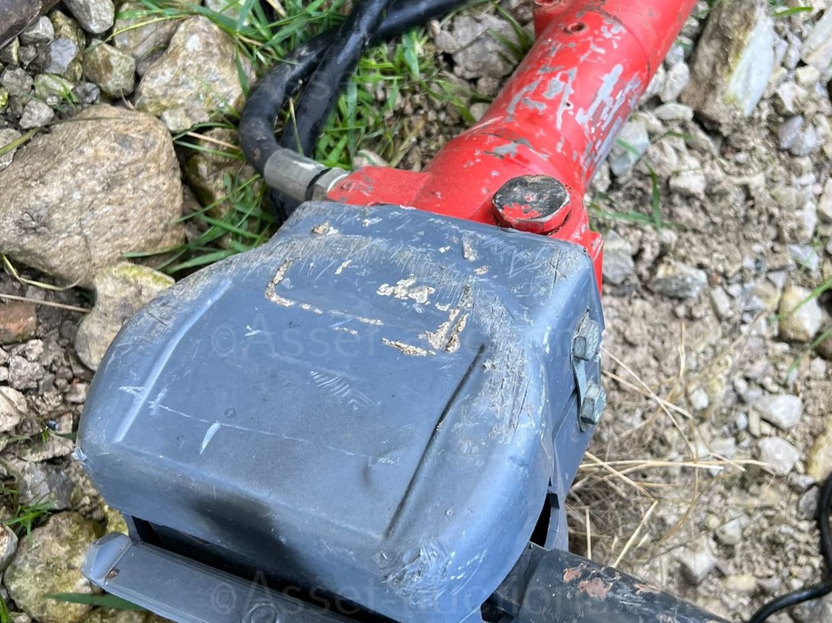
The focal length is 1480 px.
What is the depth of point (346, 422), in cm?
67.8
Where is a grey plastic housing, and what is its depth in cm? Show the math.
Location: (356, 418)
Edges: (79, 449), (595, 376)
Span in pixels = √((595 − 79)² + (449 − 376)²) = 521 px
Actual span ≈ 24.5 cm
Distance from the camera = focal length × actual span ÷ span in pixels = 1480 × 24.5 ÷ 521 = 69.6 cm
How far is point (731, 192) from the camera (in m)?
1.113
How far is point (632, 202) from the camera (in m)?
1.092
